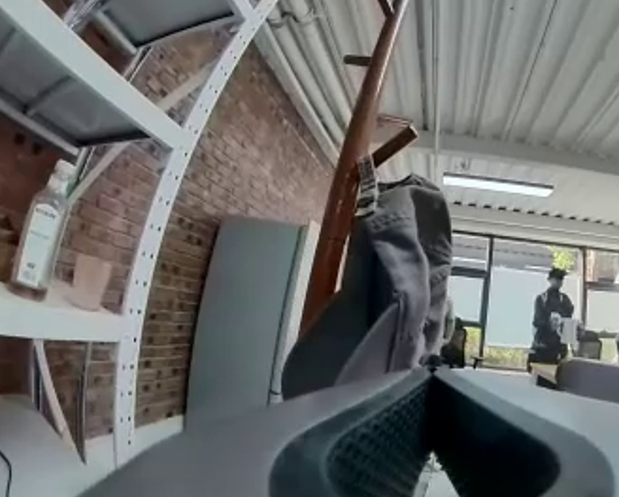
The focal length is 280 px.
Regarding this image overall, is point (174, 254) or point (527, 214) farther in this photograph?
point (527, 214)

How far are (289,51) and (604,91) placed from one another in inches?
89.14

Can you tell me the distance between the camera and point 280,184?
225.9 centimetres

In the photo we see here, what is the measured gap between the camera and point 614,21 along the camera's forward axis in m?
0.692

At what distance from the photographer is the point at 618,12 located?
633mm

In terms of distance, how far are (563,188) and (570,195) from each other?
0.784 ft

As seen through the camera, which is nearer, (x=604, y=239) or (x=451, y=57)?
(x=451, y=57)

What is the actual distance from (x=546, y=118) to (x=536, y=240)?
8.062ft

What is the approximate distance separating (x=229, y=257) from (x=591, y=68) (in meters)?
2.593

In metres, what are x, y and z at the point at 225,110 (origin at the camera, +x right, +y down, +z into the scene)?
(-0.519, -0.768, 1.629)

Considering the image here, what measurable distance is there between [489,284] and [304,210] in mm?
2949

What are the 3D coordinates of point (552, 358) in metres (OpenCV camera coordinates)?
(2.272, 1.182, 2.033)

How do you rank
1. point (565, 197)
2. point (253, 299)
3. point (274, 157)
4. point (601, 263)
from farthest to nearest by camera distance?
point (601, 263), point (565, 197), point (274, 157), point (253, 299)

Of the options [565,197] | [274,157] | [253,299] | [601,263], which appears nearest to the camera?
[253,299]

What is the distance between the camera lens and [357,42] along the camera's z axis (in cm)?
180.0

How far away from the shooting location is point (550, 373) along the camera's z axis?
176.8 centimetres

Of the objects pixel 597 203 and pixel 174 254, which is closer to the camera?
pixel 174 254

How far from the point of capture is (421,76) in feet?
6.192

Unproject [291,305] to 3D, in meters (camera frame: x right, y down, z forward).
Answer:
(-0.088, 0.263, 1.389)

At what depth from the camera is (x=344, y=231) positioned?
322 mm

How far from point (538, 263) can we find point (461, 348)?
1825 millimetres

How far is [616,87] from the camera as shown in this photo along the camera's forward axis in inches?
40.80

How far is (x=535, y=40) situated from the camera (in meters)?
1.129
